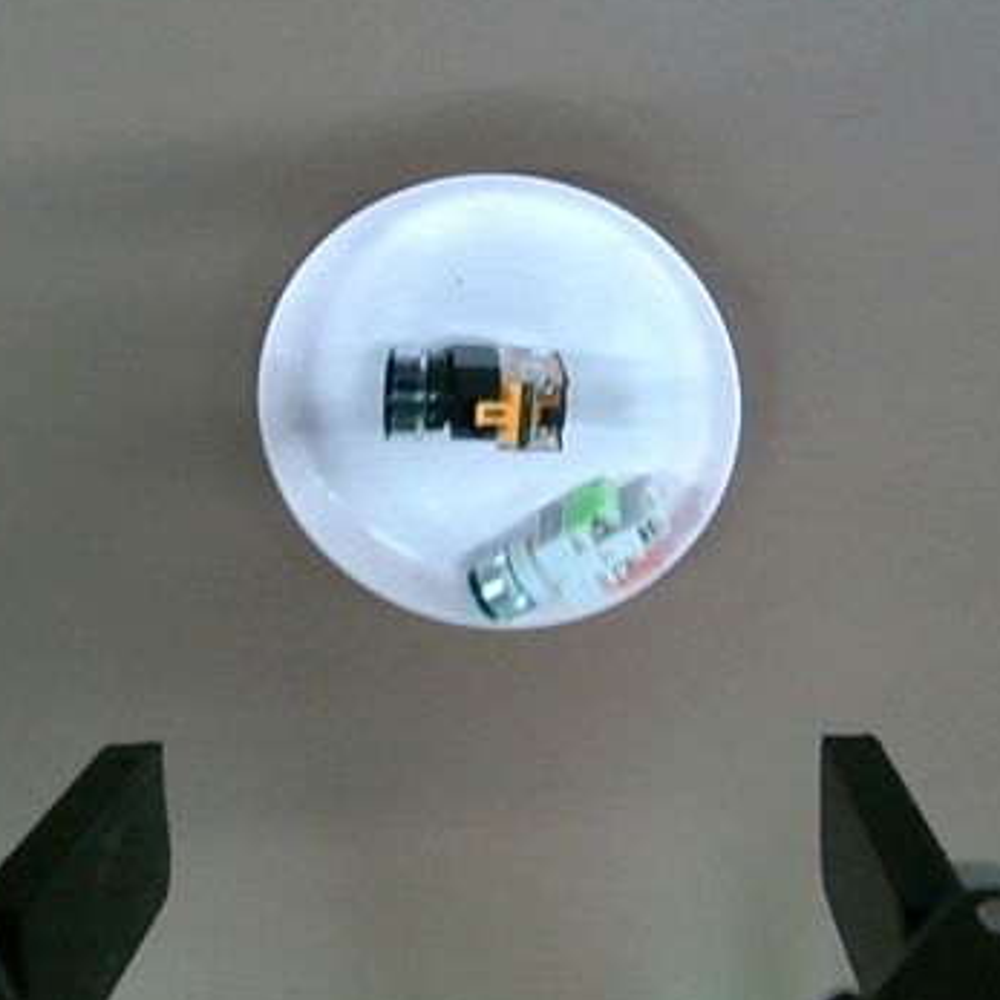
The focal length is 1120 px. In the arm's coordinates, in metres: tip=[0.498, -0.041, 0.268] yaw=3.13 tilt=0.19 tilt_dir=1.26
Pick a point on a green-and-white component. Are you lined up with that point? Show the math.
Green-and-white component: pixel (574, 543)
Where the gripper would land: (570, 295)
Gap right in the image ≈ 0.002 m
Gap up in the image ≈ -0.089 m
Image right, in the arm's axes = (cos(yaw), sin(yaw)) = (cos(3.13), sin(3.13)) = (-1.000, 0.012)
Image up, in the arm's axes = (-sin(yaw), cos(yaw)) = (-0.012, -1.000)
Move = gap right · image right + gap up · image up = 0.002 · (-1.000, 0.012) + (-0.089) · (-0.012, -1.000) = (-0.001, 0.089) m
New position = tip + move = (0.498, -0.041) + (-0.001, 0.089) = (0.497, 0.048) m
Distance to move = √((-0.001)² + 0.089²) = 0.089 m
Lined up (within 0.02 m)? 0.089 ≥ 0.02, so no
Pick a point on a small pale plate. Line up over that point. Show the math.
Small pale plate: pixel (329, 476)
Where the gripper would land: (570, 295)
Gap right in the image ≈ -0.097 m
Gap up in the image ≈ -0.074 m
Image right, in the arm's axes = (cos(yaw), sin(yaw)) = (cos(3.13), sin(3.13)) = (-1.000, 0.012)
Image up, in the arm's axes = (-sin(yaw), cos(yaw)) = (-0.012, -1.000)
Move = gap right · image right + gap up · image up = -0.097 · (-1.000, 0.012) + (-0.074) · (-0.012, -1.000) = (0.098, 0.073) m
New position = tip + move = (0.498, -0.041) + (0.098, 0.073) = (0.596, 0.032) m
Distance to move = √(0.098² + 0.073²) = 0.122 m
Lined up to begin with (within 0.02 m)? 0.122 ≥ 0.02, so no
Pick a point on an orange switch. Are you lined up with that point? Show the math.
Orange switch: pixel (479, 399)
Where the gripper would land: (570, 295)
Gap right in the image ≈ -0.031 m
Gap up in the image ≈ -0.029 m
Image right, in the arm's axes = (cos(yaw), sin(yaw)) = (cos(3.13), sin(3.13)) = (-1.000, 0.012)
Image up, in the arm's axes = (-sin(yaw), cos(yaw)) = (-0.012, -1.000)
Move = gap right · image right + gap up · image up = -0.031 · (-1.000, 0.012) + (-0.029) · (-0.012, -1.000) = (0.031, 0.029) m
New position = tip + move = (0.498, -0.041) + (0.031, 0.029) = (0.529, -0.012) m
Distance to move = √(0.031² + 0.029²) = 0.042 m
Lined up (within 0.02 m)? 0.042 ≥ 0.02, so no
